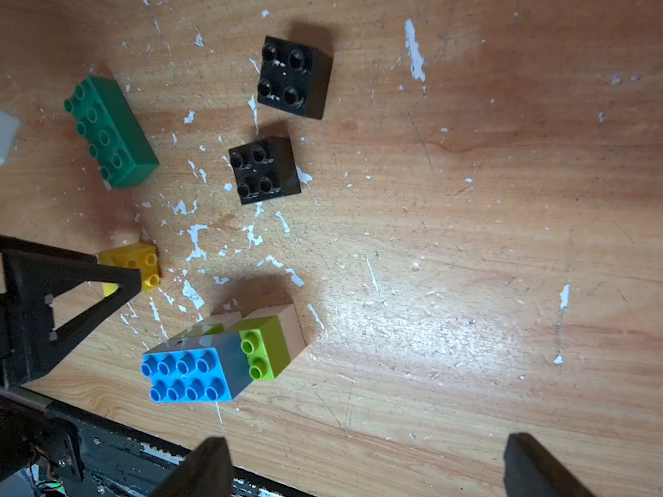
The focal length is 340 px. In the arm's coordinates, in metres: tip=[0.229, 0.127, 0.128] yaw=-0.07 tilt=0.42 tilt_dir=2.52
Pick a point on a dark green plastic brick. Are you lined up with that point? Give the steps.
Dark green plastic brick: at (107, 124)
Where the gripper would land: (440, 302)
Gap right in the picture ≈ -0.228 m
Gap up in the picture ≈ 0.096 m
Picture right, in the arm's axes = (cos(yaw), sin(yaw)) = (cos(-0.07), sin(-0.07)) = (0.998, -0.070)
Picture up, in the arm's axes = (-sin(yaw), cos(yaw)) = (0.070, 0.998)
Move = gap right × picture right + gap up × picture up = -0.228 × (0.998, -0.070) + 0.096 × (0.070, 0.998) = (-0.221, 0.112) m
Target = tip + move = (0.229, 0.127) + (-0.221, 0.112) = (0.008, 0.239) m
Distance to move = √((-0.221)² + 0.112²) = 0.248 m
Lined up (within 0.02 m)? 0.248 ≥ 0.02, so no
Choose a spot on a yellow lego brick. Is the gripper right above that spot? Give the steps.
Yellow lego brick: at (130, 256)
Where the gripper would land: (440, 302)
Gap right in the picture ≈ -0.227 m
Gap up in the picture ≈ 0.009 m
Picture right, in the arm's axes = (cos(yaw), sin(yaw)) = (cos(-0.07), sin(-0.07)) = (0.998, -0.070)
Picture up, in the arm's axes = (-sin(yaw), cos(yaw)) = (0.070, 0.998)
Move = gap right × picture right + gap up × picture up = -0.227 × (0.998, -0.070) + 0.009 × (0.070, 0.998) = (-0.226, 0.025) m
Target = tip + move = (0.229, 0.127) + (-0.226, 0.025) = (0.003, 0.152) m
Distance to move = √((-0.226)² + 0.025²) = 0.227 m
Lined up (within 0.02 m)? 0.227 ≥ 0.02, so no
